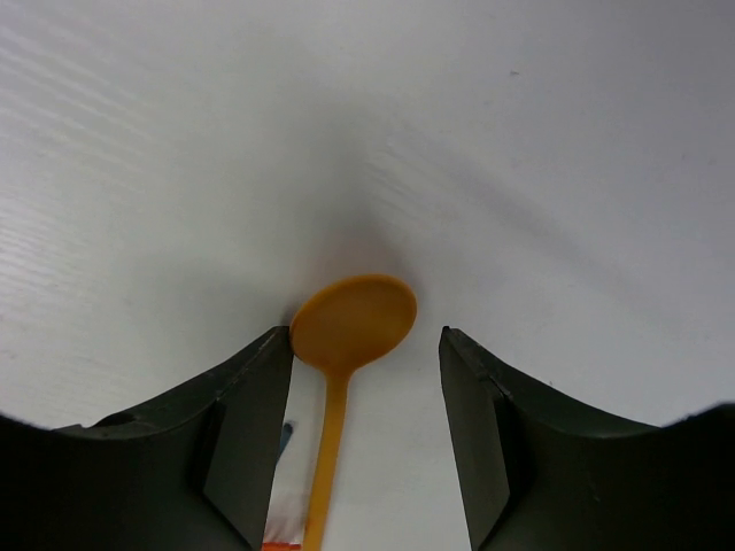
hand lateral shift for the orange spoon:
left by 0.1 inches
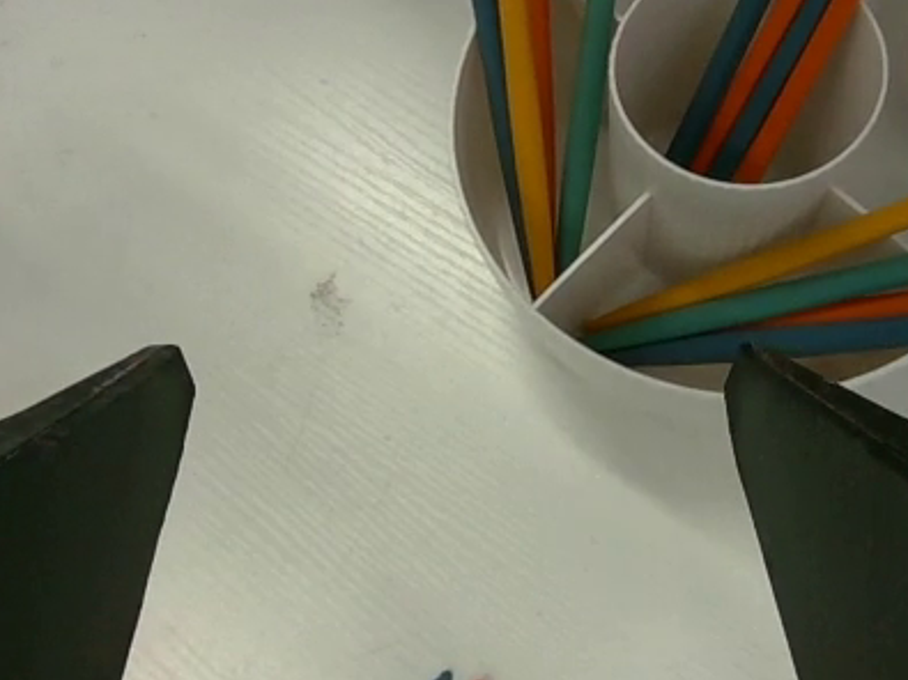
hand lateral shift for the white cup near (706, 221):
right by 2.5 inches
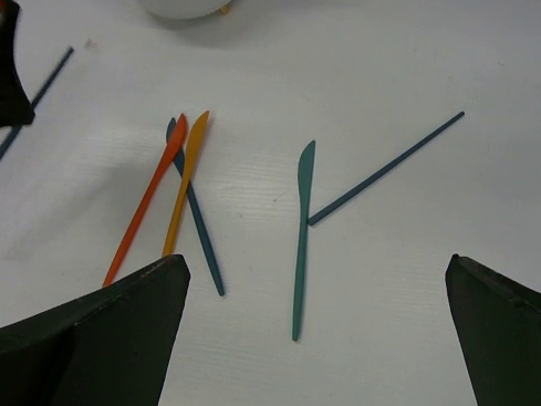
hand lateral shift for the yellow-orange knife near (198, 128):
left by 4.6 inches
